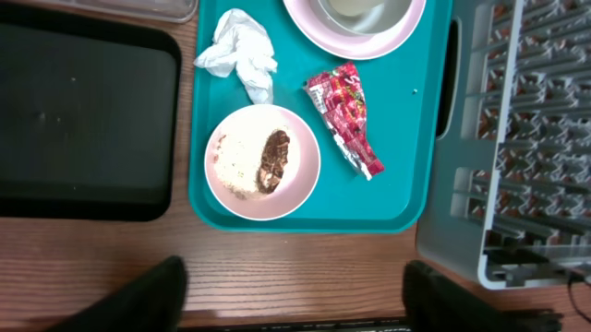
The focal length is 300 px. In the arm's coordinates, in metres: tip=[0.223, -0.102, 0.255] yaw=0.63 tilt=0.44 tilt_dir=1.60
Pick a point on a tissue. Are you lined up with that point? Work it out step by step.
Tissue: pixel (241, 51)
Where the gripper would land: (236, 176)
Gap right in the image ≈ 0.001 m
Gap up in the image ≈ 0.125 m
Image right, in the arm's axes = (cos(yaw), sin(yaw)) = (cos(0.63), sin(0.63)) = (0.808, 0.589)
Image up, in the arm's axes = (-sin(yaw), cos(yaw)) = (-0.589, 0.808)
Move = gap right × image right + gap up × image up = 0.001 × (0.808, 0.589) + 0.125 × (-0.589, 0.808) = (-0.073, 0.102) m
Target = tip + move = (0.223, -0.102) + (-0.073, 0.102) = (0.150, 0.000) m
Distance to move = √((-0.073)² + 0.102²) = 0.125 m
Lined up (within 0.02 m)? 0.125 ≥ 0.02, so no
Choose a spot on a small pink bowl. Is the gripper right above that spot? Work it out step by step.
Small pink bowl: pixel (265, 208)
Where the gripper would land: (236, 176)
Gap right in the image ≈ 0.029 m
Gap up in the image ≈ -0.035 m
Image right, in the arm's axes = (cos(yaw), sin(yaw)) = (cos(0.63), sin(0.63)) = (0.808, 0.589)
Image up, in the arm's axes = (-sin(yaw), cos(yaw)) = (-0.589, 0.808)
Move = gap right × image right + gap up × image up = 0.029 × (0.808, 0.589) + (-0.035) × (-0.589, 0.808) = (0.044, -0.011) m
Target = tip + move = (0.223, -0.102) + (0.044, -0.011) = (0.267, -0.113) m
Distance to move = √(0.044² + (-0.011)²) = 0.045 m
Lined up (within 0.02 m)? 0.045 ≥ 0.02, so no
